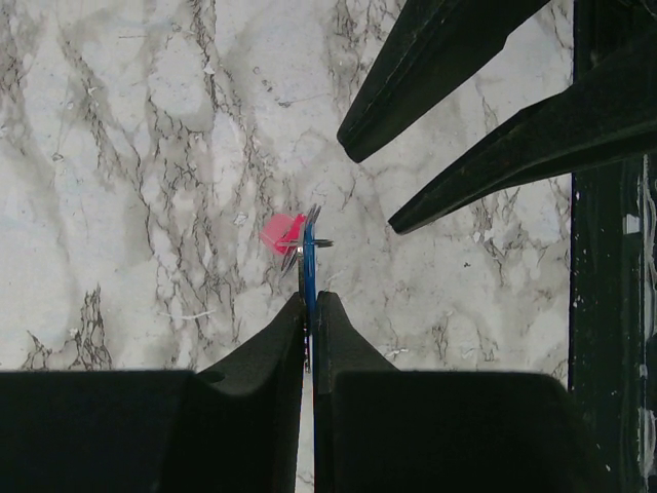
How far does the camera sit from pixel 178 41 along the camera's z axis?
1.043 feet

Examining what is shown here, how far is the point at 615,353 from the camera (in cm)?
33.5

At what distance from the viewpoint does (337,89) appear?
328 mm

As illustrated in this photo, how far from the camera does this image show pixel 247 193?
31.4 cm

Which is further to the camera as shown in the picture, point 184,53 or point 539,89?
point 539,89

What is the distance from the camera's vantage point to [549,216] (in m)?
0.338

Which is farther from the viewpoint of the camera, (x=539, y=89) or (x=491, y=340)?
(x=539, y=89)

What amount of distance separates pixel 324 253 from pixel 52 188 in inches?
8.31

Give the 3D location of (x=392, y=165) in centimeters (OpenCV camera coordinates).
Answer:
(4.9, -7.0, 32.8)

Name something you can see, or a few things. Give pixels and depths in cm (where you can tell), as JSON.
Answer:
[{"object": "key", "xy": [308, 269], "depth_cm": 12.2}, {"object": "thin silver keyring", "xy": [314, 242]}]

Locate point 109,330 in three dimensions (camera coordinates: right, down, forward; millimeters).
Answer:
(-165, 58, 296)

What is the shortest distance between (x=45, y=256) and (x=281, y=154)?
192mm

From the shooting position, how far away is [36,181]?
0.982 ft

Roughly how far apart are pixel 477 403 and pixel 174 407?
0.079ft

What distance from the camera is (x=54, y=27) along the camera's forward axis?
309mm

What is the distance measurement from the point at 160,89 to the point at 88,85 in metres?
0.054

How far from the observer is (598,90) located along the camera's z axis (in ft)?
0.199
